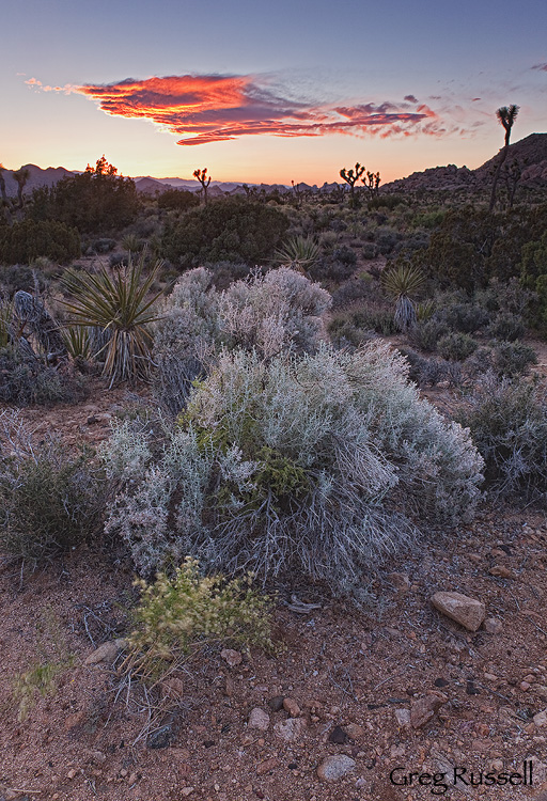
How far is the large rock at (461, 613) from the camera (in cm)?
282.2
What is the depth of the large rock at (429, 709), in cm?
228.9
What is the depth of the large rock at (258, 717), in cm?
226.4
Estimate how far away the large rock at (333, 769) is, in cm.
204.3
